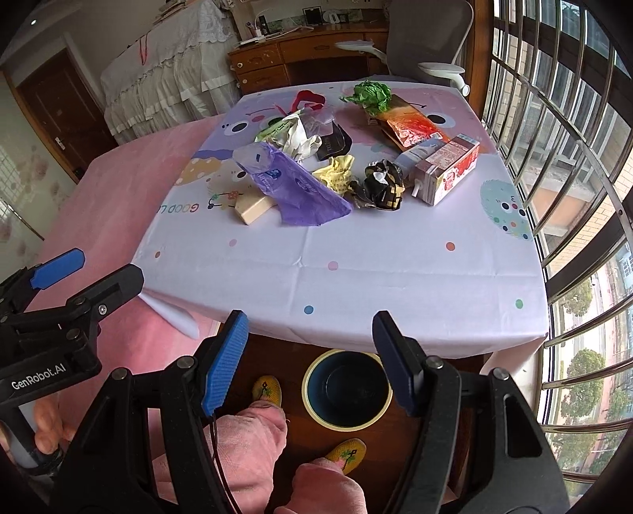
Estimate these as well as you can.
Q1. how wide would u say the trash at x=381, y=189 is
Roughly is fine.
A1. 68 mm

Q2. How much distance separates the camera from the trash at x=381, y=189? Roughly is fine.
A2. 290 mm

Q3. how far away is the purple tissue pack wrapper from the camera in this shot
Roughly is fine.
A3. 339 mm

